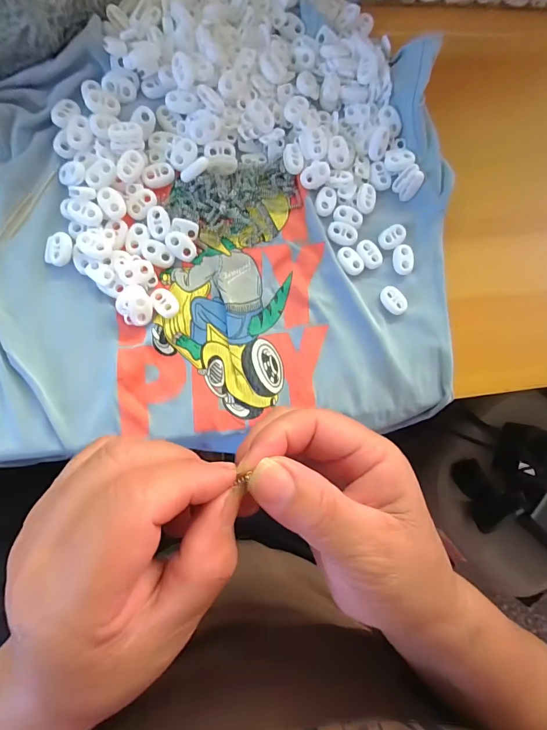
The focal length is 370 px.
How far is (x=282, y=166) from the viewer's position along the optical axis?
267 mm

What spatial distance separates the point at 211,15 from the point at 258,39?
3.5cm

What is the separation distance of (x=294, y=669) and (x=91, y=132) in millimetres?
367

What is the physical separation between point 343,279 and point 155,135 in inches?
6.61

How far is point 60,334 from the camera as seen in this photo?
0.239m

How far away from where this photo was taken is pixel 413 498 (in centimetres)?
15.7

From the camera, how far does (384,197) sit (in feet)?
0.928

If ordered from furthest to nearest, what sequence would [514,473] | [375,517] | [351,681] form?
[514,473], [351,681], [375,517]

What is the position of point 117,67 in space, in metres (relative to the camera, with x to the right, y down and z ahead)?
(-0.109, -0.209, 0.258)

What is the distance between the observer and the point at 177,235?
250mm

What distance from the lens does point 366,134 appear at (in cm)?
27.3

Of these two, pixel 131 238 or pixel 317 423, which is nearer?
pixel 317 423

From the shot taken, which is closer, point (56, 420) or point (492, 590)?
point (56, 420)

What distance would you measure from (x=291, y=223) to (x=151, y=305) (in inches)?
4.61

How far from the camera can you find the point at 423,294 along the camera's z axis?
0.907 feet

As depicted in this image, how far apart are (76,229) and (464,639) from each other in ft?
1.051

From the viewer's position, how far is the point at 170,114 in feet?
0.860

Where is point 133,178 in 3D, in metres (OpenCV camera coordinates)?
(-0.095, -0.127, 0.250)

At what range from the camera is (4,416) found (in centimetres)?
23.4

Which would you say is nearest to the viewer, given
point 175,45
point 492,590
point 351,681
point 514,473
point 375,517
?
point 375,517

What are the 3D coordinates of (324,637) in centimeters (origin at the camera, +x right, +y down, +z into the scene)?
(3.2, 17.0, 22.9)

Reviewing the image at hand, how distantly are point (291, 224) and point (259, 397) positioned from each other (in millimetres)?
129

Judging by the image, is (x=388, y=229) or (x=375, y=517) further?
(x=388, y=229)
